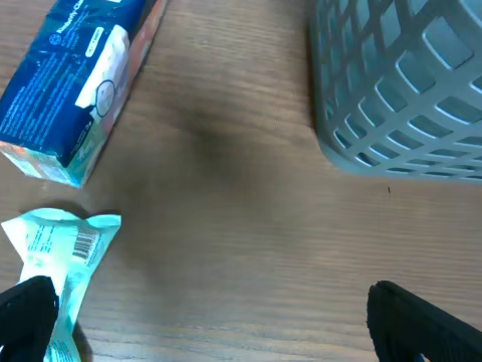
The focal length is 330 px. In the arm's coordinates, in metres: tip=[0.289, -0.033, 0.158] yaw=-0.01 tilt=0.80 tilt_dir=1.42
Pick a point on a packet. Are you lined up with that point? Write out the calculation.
Packet: at (61, 242)
Where the gripper would land if it went straight down: (178, 294)
Error right in the picture: about -0.082 m
Error up in the picture: about 0.032 m
Picture right, in the arm's axes = (cos(yaw), sin(yaw)) = (cos(-0.01), sin(-0.01)) = (1.000, -0.010)
Picture up, in the arm's axes = (-sin(yaw), cos(yaw)) = (0.010, 1.000)
Move = error right * picture right + error up * picture up = -0.082 * (1.000, -0.010) + 0.032 * (0.010, 1.000) = (-0.082, 0.033) m
New position = tip + move = (0.289, -0.033) + (-0.082, 0.033) = (0.207, 0.000) m
Length of the move = sqrt((-0.082)^2 + 0.033^2) = 0.088 m
Lined up (within 0.02 m)? 0.088 >= 0.02, so no
